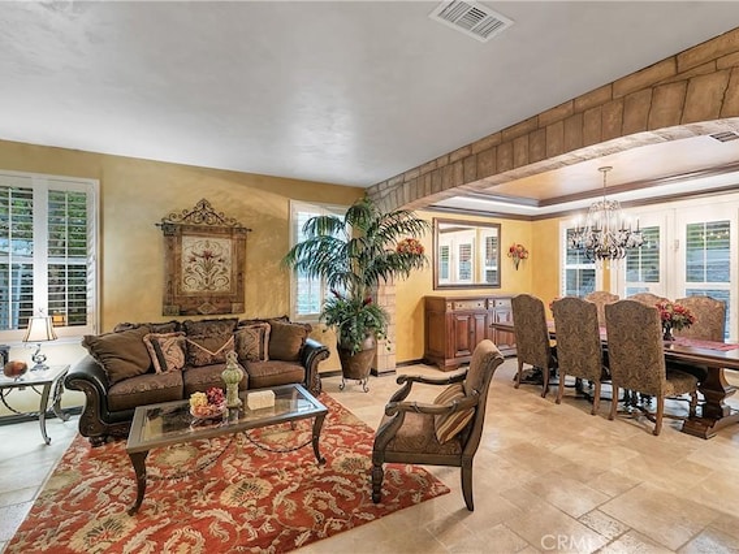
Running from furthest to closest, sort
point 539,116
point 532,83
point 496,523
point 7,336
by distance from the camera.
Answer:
point 7,336, point 539,116, point 532,83, point 496,523

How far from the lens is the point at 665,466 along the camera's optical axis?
2683 mm

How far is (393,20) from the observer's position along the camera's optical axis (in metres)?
1.86

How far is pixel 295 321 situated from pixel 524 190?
379 centimetres

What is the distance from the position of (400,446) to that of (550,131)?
250 centimetres

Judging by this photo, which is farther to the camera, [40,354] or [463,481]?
[40,354]

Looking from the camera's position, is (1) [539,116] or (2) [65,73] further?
(1) [539,116]

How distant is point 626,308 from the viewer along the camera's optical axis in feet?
11.0

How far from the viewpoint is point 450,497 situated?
7.61ft

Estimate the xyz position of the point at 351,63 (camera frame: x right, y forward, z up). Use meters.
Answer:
(-0.10, 2.23, 1.28)

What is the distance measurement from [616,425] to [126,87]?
4.82 metres

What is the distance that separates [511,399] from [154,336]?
3.81 m

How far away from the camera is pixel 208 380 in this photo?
3403mm

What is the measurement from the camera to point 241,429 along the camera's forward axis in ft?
7.84

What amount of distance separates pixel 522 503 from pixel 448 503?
0.45m

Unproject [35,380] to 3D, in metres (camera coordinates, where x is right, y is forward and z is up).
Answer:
(-2.75, 3.11, -0.85)

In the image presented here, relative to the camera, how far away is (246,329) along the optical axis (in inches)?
161

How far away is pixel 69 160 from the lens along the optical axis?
3800 mm

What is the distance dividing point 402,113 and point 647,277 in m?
4.73

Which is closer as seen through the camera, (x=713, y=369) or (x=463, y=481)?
(x=463, y=481)

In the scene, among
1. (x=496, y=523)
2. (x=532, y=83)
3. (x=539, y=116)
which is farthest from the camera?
(x=539, y=116)

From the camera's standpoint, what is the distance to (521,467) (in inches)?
106

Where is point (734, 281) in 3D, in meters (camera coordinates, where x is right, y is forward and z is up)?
(4.53, 4.55, -0.06)
